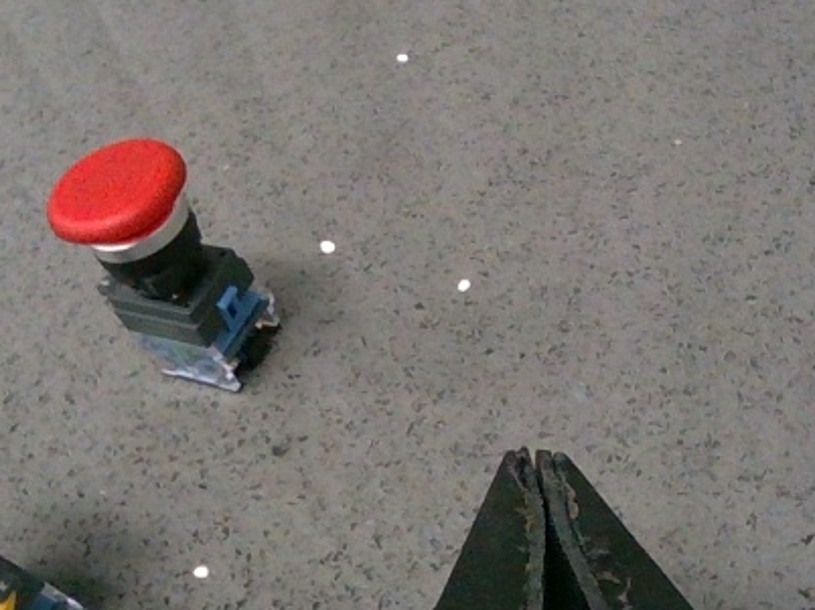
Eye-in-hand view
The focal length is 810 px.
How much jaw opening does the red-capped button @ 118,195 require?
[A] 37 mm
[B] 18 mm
[A] 37 mm
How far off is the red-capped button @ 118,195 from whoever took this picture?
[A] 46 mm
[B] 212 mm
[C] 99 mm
[B] 212 mm
